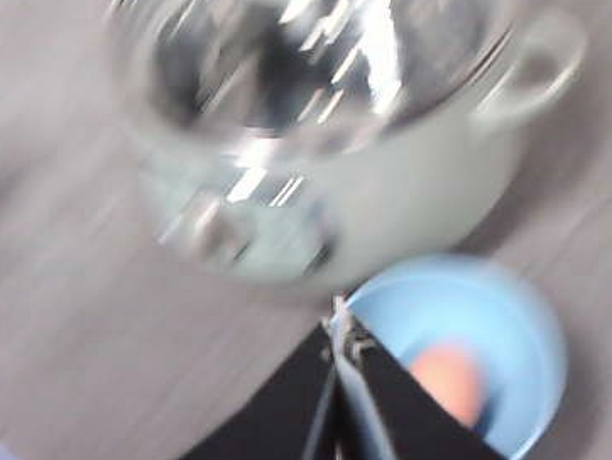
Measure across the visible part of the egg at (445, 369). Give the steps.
True size: about 4.0 cm
Edge pixels: (426, 350), (482, 406)
Size in the image = sqrt((482 - 426)^2 + (406 - 350)^2) = 79 px
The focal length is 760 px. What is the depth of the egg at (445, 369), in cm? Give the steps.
Depth = focal length * true size / size in the image = 760 * 4.0 / 79 = 38.5 cm
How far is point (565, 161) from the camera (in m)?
0.511
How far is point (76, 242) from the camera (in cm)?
53.6
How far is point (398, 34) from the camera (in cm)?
51.4
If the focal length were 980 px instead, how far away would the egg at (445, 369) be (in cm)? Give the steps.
Depth = focal length * true size / size in the image = 980 * 4.0 / 79 = 49.6 cm
